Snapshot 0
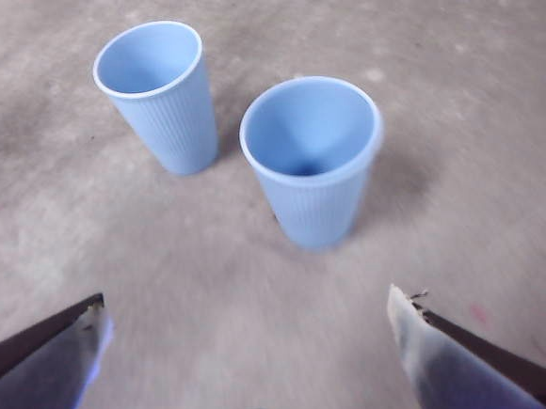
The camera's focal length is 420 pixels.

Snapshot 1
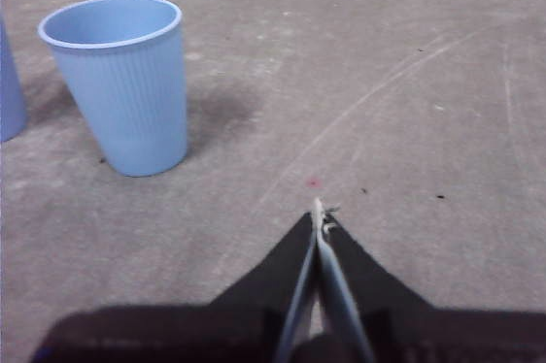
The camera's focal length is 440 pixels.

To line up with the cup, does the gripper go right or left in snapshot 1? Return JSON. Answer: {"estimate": "left"}
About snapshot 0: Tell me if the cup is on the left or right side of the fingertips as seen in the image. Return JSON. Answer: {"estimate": "left"}
